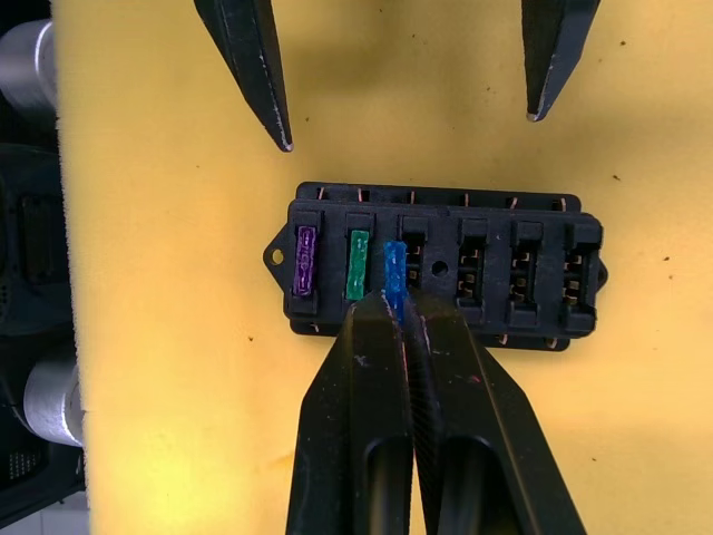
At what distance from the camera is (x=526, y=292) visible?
0.394 ft

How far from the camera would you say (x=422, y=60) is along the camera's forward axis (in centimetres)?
14.1

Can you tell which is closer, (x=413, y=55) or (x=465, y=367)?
(x=465, y=367)

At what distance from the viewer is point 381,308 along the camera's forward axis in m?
0.091

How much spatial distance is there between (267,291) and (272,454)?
0.056 m

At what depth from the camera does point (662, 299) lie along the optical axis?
0.140 meters

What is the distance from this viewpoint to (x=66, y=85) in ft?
0.485

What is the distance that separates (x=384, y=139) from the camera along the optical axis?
14.3 centimetres

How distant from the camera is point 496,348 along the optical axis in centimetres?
14.2

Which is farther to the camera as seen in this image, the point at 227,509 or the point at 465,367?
the point at 227,509

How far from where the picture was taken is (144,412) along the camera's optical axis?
0.151 metres

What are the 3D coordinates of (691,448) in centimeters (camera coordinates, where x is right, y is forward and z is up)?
(11.0, 13.9, -6.1)

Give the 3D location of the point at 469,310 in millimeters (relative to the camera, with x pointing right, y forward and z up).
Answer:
(31, 119, -13)

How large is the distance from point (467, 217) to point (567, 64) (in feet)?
0.143

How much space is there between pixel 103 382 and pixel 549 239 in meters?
0.154

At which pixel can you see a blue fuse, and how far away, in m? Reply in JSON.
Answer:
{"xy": [393, 268], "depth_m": 0.104}

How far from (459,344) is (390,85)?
3.94 inches

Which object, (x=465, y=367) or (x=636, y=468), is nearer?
(x=465, y=367)
